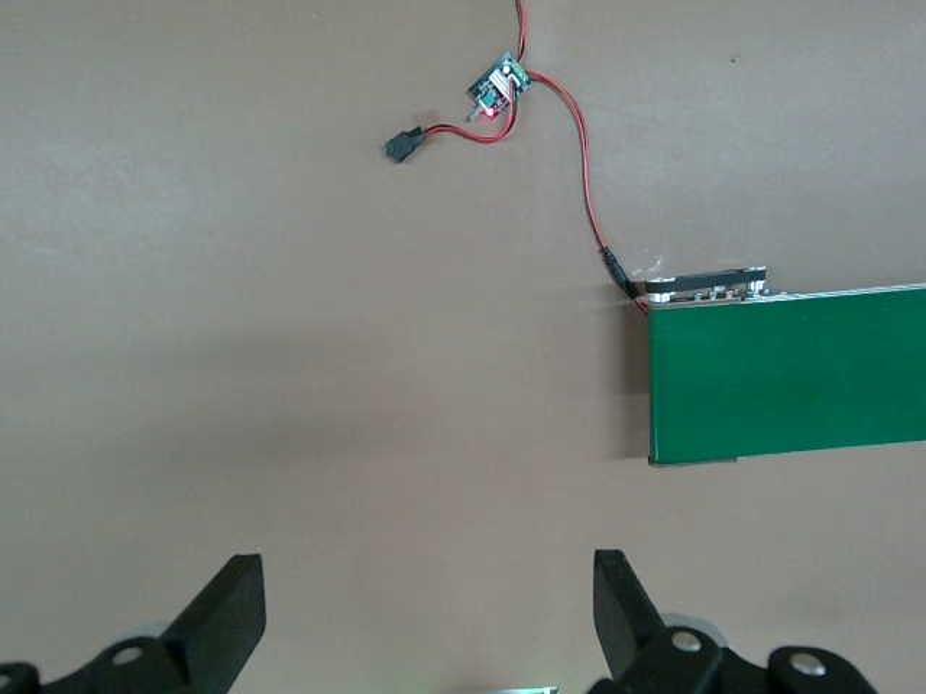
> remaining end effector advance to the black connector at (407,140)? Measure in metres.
0.378
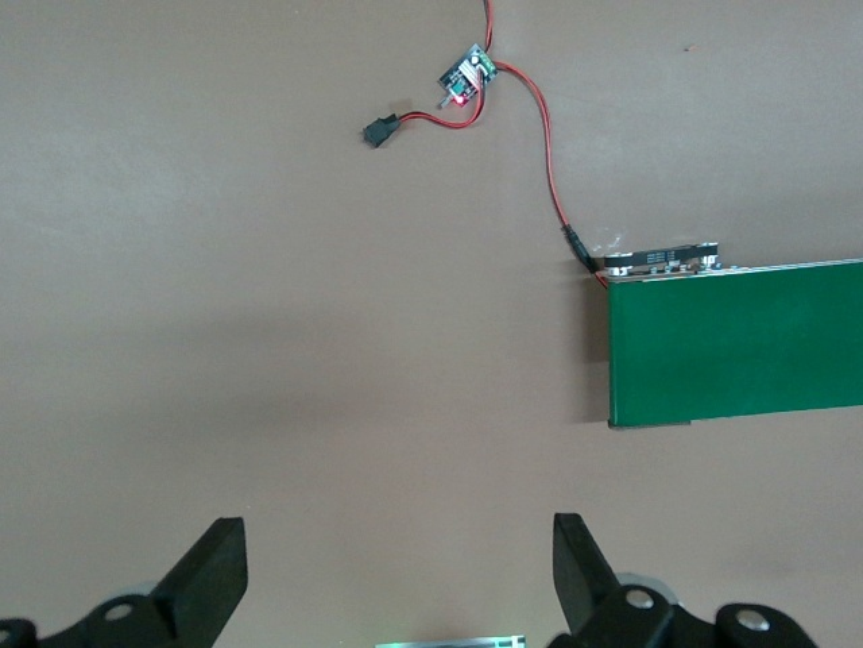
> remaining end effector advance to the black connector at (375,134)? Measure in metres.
0.383
